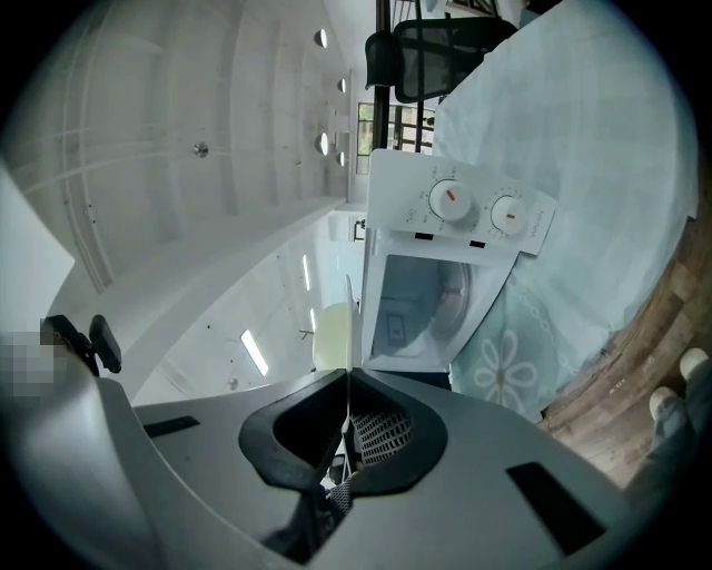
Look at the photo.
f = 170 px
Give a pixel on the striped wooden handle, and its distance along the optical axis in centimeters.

I can't answer that: there isn't a striped wooden handle in the photo.

At which pixel can you see the white microwave, and how far away, in centimeters?

x=478, y=232, 16.3 cm

